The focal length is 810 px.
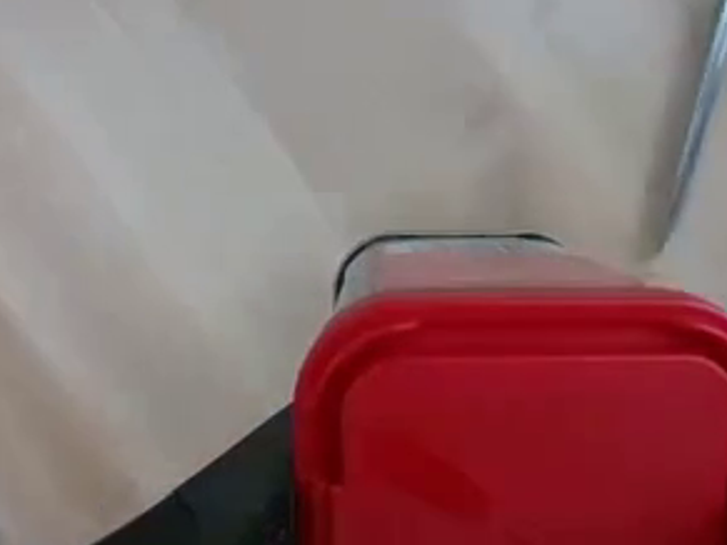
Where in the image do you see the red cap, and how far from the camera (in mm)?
[348, 511], 76 mm

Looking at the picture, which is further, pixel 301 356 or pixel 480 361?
pixel 301 356

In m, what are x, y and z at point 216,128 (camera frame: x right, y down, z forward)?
(-0.032, -0.032, 0.186)

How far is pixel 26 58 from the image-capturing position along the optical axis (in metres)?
0.199

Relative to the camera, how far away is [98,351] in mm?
209

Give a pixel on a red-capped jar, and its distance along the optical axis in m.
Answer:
(525, 483), 0.075 m

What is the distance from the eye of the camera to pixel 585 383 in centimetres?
7.3

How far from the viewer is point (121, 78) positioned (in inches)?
7.54

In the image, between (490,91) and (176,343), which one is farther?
(176,343)

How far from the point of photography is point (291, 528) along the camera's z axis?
0.257 ft

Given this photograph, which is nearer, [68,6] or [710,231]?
[710,231]

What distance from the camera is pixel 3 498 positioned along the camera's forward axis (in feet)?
0.754

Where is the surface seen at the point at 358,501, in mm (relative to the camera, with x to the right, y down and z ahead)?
(0, 22, 76)

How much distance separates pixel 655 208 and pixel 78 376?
0.147 m

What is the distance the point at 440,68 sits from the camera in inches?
6.52

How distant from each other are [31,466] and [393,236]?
123 millimetres

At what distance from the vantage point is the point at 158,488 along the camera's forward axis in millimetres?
212

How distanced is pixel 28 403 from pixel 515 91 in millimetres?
150

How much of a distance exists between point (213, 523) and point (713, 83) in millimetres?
125
